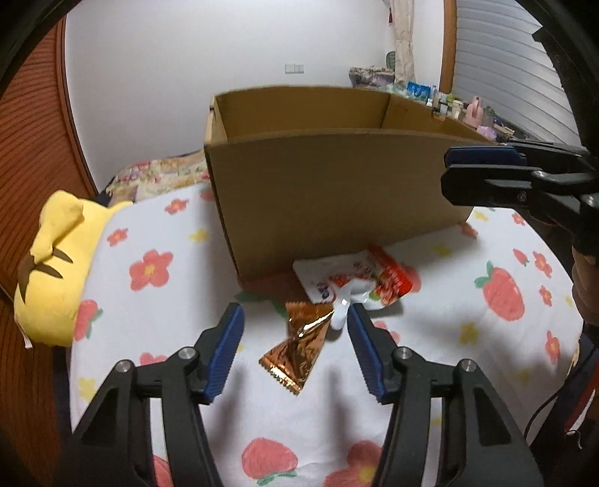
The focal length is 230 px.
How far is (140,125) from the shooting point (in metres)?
1.34

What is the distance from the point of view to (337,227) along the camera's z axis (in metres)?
0.18

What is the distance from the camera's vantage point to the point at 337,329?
157mm

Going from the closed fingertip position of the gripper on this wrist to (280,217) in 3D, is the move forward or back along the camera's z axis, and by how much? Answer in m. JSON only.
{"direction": "forward", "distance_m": 0.022}

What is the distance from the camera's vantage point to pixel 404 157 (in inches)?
5.59

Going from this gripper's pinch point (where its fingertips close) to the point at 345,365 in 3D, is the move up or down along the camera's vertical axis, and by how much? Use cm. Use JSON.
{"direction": "down", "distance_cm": 4.6}

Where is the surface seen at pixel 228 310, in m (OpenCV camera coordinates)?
(-0.033, 0.030, 0.104)

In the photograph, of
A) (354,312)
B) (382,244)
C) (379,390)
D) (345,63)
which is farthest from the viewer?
(345,63)

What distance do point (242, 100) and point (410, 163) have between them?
0.823ft

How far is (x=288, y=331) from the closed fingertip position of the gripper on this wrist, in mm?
28

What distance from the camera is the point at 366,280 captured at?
17.7 cm

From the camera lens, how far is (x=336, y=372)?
14.0 cm

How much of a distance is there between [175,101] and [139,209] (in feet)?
5.61

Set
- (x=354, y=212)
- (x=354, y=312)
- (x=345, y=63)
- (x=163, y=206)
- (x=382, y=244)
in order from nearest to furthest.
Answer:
(x=354, y=312) → (x=354, y=212) → (x=382, y=244) → (x=163, y=206) → (x=345, y=63)

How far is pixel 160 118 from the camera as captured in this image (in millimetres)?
1385

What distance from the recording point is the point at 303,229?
0.550 ft

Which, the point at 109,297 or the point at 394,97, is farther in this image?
the point at 394,97

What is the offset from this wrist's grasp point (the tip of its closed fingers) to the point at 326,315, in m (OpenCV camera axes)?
(0.020, 0.010, 0.018)

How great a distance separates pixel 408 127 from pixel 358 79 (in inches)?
76.61

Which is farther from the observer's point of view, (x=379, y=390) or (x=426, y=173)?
(x=426, y=173)

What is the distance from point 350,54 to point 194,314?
2373mm

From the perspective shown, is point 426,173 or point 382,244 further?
point 382,244

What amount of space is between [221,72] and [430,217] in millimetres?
1908

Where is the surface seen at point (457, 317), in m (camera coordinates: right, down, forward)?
(0.144, 0.061, 0.164)

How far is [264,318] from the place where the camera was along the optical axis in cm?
17.0

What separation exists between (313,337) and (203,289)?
105mm

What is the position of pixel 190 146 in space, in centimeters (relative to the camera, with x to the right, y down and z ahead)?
(-91.2, -87.3, 167.3)
